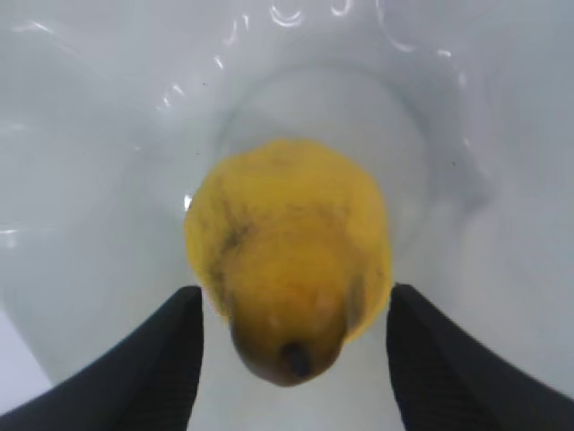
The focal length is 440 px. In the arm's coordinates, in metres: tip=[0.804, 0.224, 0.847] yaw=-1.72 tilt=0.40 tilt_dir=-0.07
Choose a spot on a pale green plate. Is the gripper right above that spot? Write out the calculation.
Pale green plate: pixel (82, 153)
Where the gripper would land: (295, 316)
Offset right in the image ~ -0.086 m
Offset up in the image ~ 0.051 m
Image right, in the arm's axes = (cos(yaw), sin(yaw)) = (cos(-1.72), sin(-1.72)) = (-0.149, -0.989)
Image up, in the arm's axes = (-sin(yaw), cos(yaw)) = (0.989, -0.149)
Move = offset right * image right + offset up * image up = -0.086 * (-0.149, -0.989) + 0.051 * (0.989, -0.149) = (0.063, 0.077) m
Target = tip + move = (0.804, 0.224) + (0.063, 0.077) = (0.867, 0.301) m
Distance to move = sqrt(0.063**2 + 0.077**2) = 0.099 m
Lined up (within 0.02 m)? 0.099 >= 0.02, so no
